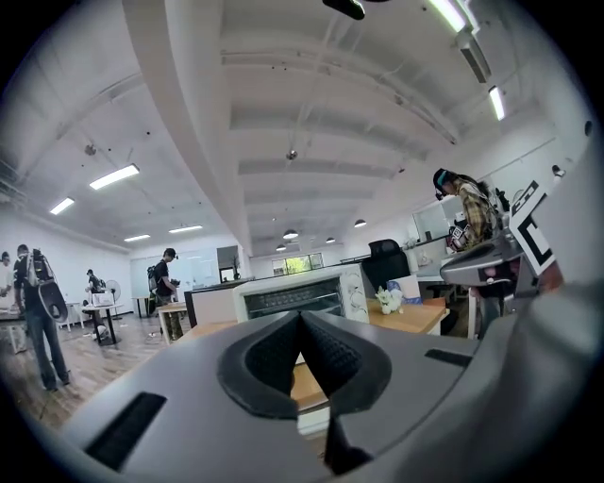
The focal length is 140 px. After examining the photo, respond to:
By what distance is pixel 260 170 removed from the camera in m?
3.253

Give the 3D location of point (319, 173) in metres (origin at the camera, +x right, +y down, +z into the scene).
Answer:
(0.580, -1.961, 3.741)

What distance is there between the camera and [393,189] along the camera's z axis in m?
4.808

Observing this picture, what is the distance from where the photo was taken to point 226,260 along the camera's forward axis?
474.1 cm

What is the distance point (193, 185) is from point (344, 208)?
17.915 feet

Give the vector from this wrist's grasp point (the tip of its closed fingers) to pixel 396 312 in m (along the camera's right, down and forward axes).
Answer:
(0.443, 0.271, 0.428)

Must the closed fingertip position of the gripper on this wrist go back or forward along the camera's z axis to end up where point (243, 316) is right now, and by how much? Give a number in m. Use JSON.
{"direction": "forward", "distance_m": 0.260}

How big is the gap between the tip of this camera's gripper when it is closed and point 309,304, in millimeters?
357

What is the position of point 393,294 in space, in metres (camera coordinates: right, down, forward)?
(0.465, 0.259, 0.603)

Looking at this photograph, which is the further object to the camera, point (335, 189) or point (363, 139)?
point (335, 189)

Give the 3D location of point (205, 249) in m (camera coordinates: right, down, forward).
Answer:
(-3.383, 0.254, 4.597)

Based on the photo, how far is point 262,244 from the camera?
234.10 inches

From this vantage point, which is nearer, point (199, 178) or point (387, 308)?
point (387, 308)

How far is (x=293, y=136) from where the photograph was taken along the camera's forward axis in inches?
96.66

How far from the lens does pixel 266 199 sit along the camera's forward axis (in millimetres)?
4536

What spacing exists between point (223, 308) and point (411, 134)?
16.558 ft

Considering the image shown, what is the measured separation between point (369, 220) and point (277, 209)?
3.817 metres

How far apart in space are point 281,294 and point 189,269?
5.404 meters

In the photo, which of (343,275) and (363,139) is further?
(363,139)

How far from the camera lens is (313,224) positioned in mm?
6115

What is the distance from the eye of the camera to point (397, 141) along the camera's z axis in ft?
9.344

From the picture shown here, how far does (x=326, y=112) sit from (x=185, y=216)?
197.02 inches

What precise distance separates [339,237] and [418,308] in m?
5.848

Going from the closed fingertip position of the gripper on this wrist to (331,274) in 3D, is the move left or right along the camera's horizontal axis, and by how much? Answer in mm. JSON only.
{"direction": "right", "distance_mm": 97}

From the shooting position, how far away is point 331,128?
2471mm

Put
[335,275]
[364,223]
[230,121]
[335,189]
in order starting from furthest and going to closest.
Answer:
1. [364,223]
2. [335,189]
3. [230,121]
4. [335,275]

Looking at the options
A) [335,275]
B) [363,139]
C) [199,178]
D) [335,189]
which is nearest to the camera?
[335,275]
